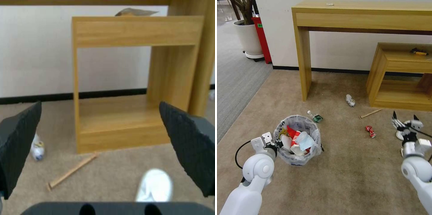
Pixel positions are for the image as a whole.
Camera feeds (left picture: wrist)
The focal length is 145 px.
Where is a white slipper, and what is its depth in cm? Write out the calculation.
Position in the image: (154, 185)
Endpoints: (138, 185), (173, 185)
Apparent span = 173 - 138 = 35 px
Physical span ≈ 13.2 cm
Distance = focal length × physical span / apparent span = 145 × 13.2 / 35 = 54.7 cm
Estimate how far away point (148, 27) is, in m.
0.609
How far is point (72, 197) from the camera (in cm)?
54.1
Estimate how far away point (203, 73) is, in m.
0.687
